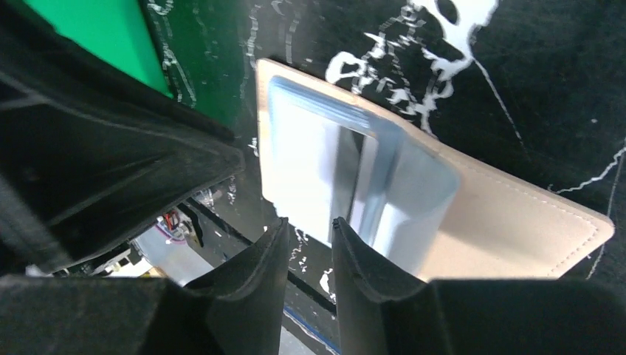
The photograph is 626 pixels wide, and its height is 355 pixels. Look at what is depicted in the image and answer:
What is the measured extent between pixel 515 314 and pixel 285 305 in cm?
36.9

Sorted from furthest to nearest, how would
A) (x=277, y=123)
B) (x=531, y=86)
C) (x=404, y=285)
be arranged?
(x=277, y=123) > (x=531, y=86) > (x=404, y=285)

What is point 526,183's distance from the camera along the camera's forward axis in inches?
4.44

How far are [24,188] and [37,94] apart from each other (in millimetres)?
32

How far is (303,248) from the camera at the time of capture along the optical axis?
25.8cm

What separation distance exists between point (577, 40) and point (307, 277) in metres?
0.246

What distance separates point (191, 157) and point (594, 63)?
0.139 m

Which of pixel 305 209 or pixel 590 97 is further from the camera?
pixel 305 209

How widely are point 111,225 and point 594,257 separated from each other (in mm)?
183

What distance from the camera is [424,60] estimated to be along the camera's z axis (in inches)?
4.52

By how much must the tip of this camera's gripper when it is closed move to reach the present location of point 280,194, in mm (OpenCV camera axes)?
(-19, -10, 54)

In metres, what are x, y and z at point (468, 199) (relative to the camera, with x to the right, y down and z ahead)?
(0.063, 0.007, 0.129)

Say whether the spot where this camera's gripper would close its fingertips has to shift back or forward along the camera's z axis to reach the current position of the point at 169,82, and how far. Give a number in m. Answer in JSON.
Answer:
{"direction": "forward", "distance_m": 0.097}

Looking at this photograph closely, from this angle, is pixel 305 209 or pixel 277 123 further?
pixel 305 209

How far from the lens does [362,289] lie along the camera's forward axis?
66 millimetres

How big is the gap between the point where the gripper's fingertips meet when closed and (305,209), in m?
0.045

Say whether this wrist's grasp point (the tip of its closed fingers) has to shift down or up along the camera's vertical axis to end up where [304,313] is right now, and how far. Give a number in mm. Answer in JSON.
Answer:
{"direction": "down", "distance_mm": 124}

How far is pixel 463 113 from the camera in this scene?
11.6 centimetres

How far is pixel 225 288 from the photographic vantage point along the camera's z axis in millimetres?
68

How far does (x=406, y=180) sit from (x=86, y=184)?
126 millimetres

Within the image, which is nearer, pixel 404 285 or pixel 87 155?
pixel 404 285

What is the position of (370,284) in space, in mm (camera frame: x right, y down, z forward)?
(13, 23, 72)

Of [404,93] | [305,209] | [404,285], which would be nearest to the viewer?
[404,285]

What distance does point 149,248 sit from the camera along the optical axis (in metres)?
0.785

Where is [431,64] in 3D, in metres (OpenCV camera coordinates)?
(0.042, -0.041, 0.114)

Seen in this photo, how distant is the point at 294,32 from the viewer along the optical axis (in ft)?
0.475

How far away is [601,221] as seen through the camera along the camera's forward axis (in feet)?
0.337
